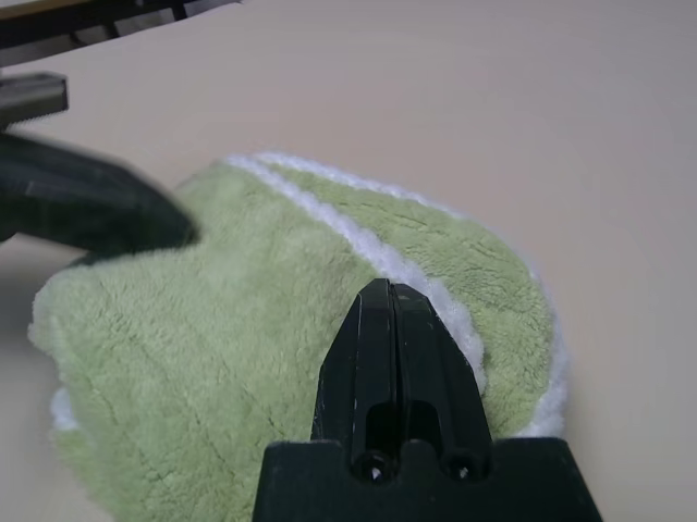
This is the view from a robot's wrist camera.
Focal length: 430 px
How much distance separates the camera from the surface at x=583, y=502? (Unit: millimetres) 56mm, roughly.
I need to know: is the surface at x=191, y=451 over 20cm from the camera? No
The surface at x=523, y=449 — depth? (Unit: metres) Maybe 0.062m.
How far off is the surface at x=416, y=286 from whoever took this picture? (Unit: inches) Maybe 4.9in.
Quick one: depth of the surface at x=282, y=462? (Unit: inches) Around 2.4in.
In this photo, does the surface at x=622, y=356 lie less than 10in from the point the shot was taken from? Yes
